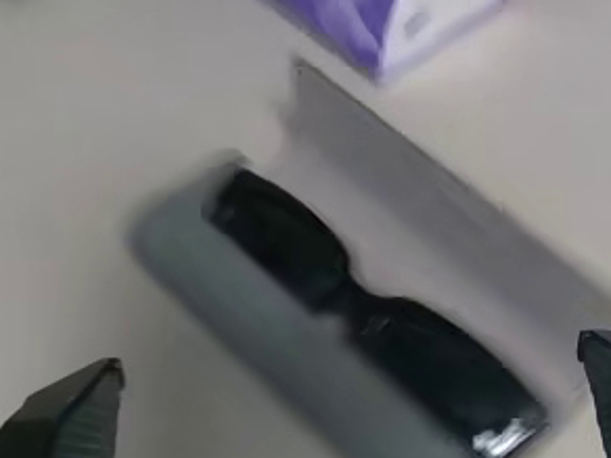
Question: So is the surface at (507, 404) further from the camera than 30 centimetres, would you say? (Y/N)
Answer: N

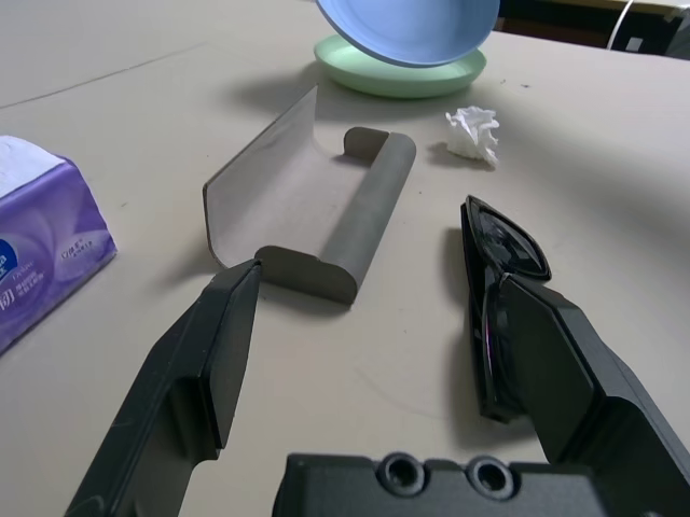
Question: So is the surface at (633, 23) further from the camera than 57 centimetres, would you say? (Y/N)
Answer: Y

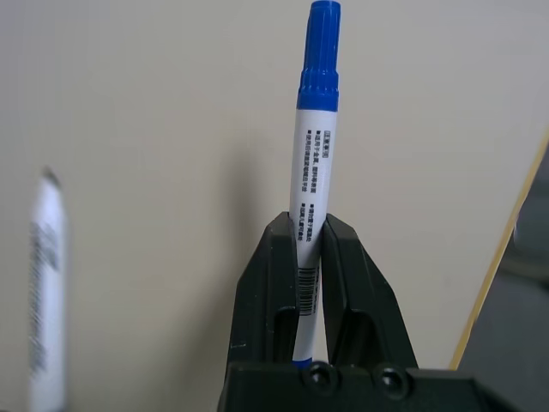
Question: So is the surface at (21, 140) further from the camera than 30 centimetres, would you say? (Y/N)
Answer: N

